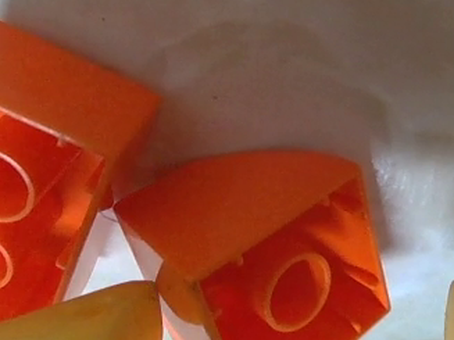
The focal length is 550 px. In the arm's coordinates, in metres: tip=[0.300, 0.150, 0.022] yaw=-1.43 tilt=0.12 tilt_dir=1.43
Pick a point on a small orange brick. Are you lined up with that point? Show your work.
Small orange brick: pixel (258, 250)
Where the gripper would land: (303, 307)
Gap right in the image ≈ -0.006 m
Gap up in the image ≈ 0.017 m
Image right, in the arm's axes = (cos(yaw), sin(yaw)) = (cos(-1.43), sin(-1.43)) = (0.140, -0.990)
Image up, in the arm's axes = (-sin(yaw), cos(yaw)) = (0.990, 0.140)
Move = gap right × image right + gap up × image up = -0.006 × (0.140, -0.990) + 0.017 × (0.990, 0.140) = (0.016, 0.008) m
Target = tip + move = (0.300, 0.150) + (0.016, 0.008) = (0.316, 0.158) m
Length of the move = √(0.016² + 0.008²) = 0.018 m
Lined up (within 0.02 m)? 0.018 < 0.02, so yes
